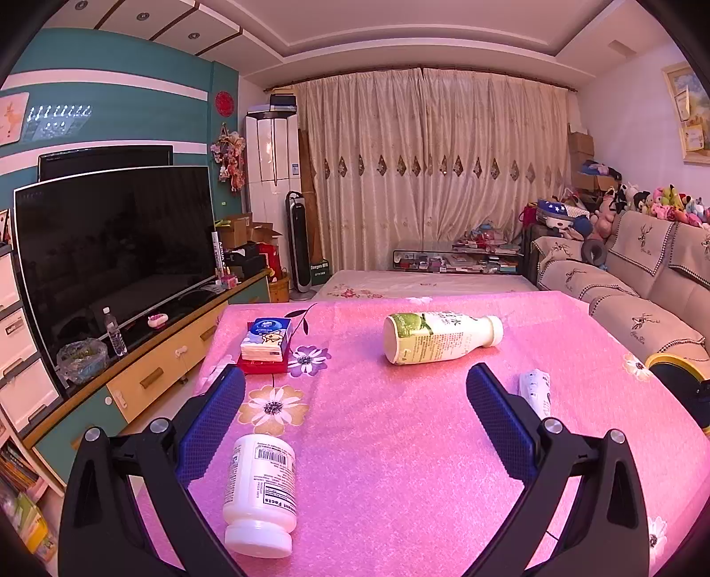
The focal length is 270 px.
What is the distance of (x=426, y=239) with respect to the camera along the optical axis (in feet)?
9.283

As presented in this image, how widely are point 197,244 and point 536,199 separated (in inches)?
124.70

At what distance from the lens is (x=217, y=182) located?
2.036 meters

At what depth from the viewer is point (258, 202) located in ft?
7.751

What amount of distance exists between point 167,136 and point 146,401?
1.796 metres

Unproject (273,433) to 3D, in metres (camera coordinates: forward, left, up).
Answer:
(0.221, 0.073, -0.130)

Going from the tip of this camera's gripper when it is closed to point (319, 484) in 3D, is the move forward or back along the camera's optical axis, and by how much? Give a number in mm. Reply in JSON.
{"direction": "forward", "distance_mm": 40}

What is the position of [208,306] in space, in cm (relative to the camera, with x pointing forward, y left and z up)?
(149.8, 87.6, -8.4)

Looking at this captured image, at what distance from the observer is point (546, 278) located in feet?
5.541

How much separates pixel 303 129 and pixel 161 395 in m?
2.816

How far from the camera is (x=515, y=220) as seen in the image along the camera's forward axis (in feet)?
7.999

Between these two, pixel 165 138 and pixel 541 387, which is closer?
pixel 541 387

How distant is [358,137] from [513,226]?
187.0cm

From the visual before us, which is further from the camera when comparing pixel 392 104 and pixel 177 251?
pixel 392 104

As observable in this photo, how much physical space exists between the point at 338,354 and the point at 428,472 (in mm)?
196

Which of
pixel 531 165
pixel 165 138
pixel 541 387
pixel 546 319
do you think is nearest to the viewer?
pixel 541 387

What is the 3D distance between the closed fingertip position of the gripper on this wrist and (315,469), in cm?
12.3

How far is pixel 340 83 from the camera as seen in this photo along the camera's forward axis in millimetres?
2335

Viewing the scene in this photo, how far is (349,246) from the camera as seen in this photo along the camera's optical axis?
9.684 ft

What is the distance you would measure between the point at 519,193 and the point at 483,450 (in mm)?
2932

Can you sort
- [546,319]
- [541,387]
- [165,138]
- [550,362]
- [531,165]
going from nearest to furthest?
[541,387]
[550,362]
[546,319]
[165,138]
[531,165]

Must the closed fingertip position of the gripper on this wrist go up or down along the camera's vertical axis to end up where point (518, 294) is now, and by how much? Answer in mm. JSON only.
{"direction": "up", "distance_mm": 32}

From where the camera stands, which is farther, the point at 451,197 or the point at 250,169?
the point at 451,197

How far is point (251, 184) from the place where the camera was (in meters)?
2.291

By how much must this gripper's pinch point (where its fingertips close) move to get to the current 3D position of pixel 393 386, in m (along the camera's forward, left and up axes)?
(0.149, -0.044, -0.066)

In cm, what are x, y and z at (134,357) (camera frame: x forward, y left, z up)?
(96.4, 103.7, -30.8)

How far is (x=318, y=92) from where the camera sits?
2.419 meters
